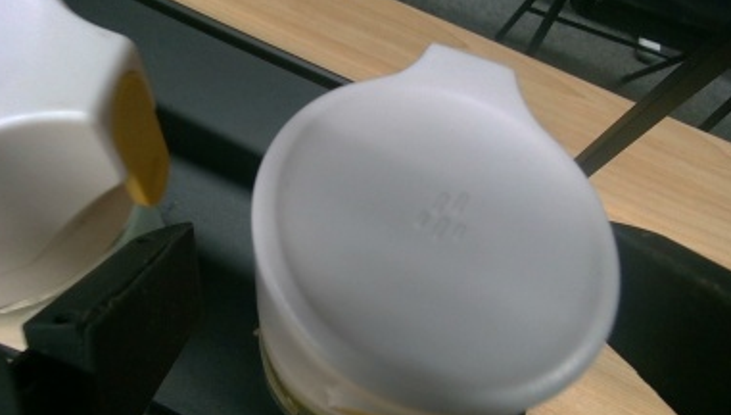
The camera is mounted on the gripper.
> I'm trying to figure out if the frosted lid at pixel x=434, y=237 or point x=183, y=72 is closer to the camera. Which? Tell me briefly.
The frosted lid at pixel x=434, y=237 is closer to the camera.
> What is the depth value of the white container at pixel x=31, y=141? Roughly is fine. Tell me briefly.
Maybe 71 mm.
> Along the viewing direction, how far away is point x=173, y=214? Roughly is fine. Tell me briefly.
Close to 206 mm.
